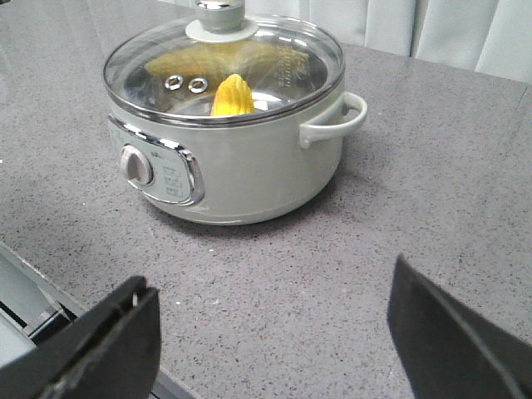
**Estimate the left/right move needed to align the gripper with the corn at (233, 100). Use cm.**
left by 3.6 cm

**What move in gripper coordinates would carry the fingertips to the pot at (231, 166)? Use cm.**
left by 3.2 cm / down by 3.3 cm / forward by 23.7 cm

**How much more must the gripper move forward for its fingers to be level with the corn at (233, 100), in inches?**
13.2 in

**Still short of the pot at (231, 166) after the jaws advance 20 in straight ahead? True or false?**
false

